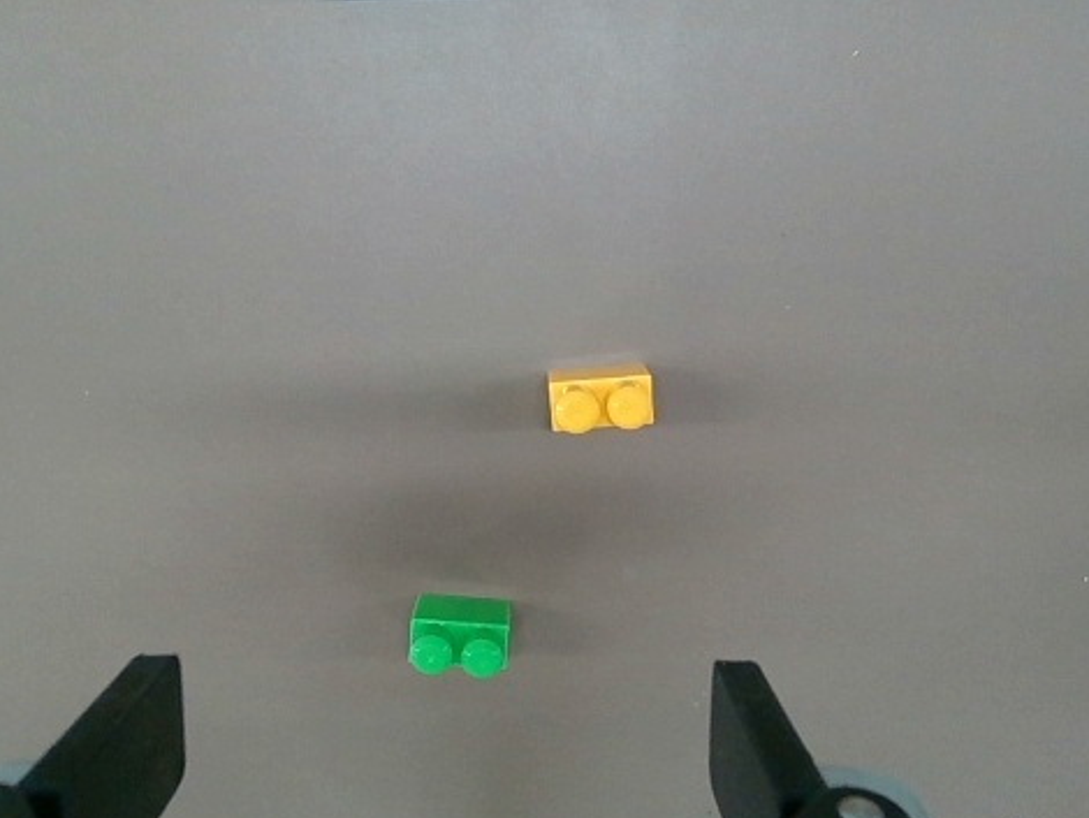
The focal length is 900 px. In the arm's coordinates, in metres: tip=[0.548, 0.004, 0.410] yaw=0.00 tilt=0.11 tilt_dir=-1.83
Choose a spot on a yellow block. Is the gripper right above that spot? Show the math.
Yellow block: pixel (589, 399)
Spot straight below the gripper: (508, 315)
Gap right in the picture ≈ 0.049 m
Gap up in the picture ≈ -0.045 m
Picture right, in the arm's axes = (cos(yaw), sin(yaw)) = (cos(0.00), sin(0.00)) = (1.000, 0.000)
Picture up, in the arm's axes = (-sin(yaw), cos(yaw)) = (0.000, 1.000)
Move = gap right * picture right + gap up * picture up = 0.049 * (1.000, 0.000) + (-0.045) * (0.000, 1.000) = (0.049, -0.045) m
Target = tip + move = (0.548, 0.004) + (0.049, -0.045) = (0.597, -0.041) m
Distance to move = sqrt(0.049^2 + (-0.045)^2) = 0.067 m
Lined up (within 0.02 m)? 0.067 >= 0.02, so no
